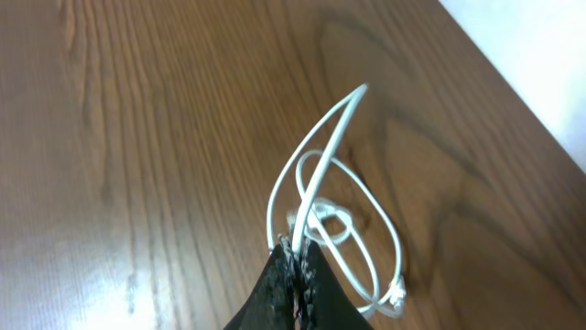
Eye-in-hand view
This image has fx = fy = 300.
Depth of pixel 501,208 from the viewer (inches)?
About 8.7 inches.
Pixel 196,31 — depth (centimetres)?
29.9 centimetres or so.
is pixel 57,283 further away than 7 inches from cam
Yep
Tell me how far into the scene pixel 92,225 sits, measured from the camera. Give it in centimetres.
Close to 24.6 centimetres.
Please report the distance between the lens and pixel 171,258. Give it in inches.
Depth: 9.1 inches.
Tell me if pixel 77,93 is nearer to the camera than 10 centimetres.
Nope
